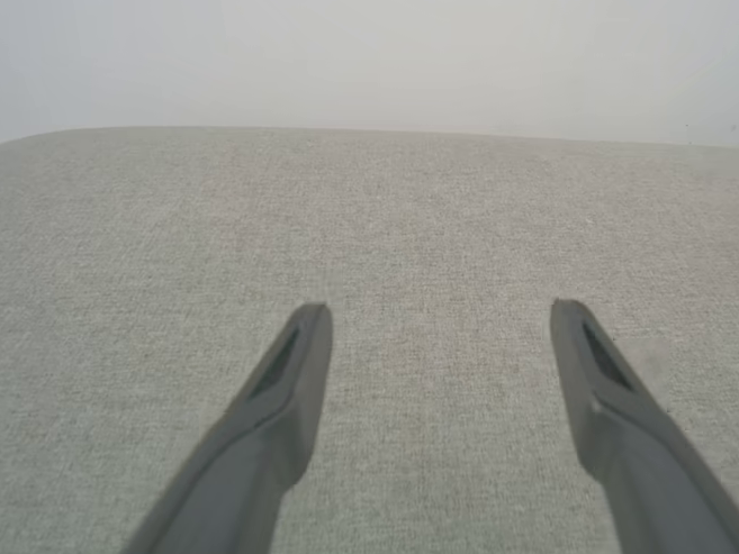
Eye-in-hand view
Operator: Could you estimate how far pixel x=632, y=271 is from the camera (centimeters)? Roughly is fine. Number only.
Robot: 28
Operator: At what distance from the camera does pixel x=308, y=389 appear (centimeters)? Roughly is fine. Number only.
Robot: 9
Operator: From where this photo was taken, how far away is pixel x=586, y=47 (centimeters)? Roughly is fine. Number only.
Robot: 59
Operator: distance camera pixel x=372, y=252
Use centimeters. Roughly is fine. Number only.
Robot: 31
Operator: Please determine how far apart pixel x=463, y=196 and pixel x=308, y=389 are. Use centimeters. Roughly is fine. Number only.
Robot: 28
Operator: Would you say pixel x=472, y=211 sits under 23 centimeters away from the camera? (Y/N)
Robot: N
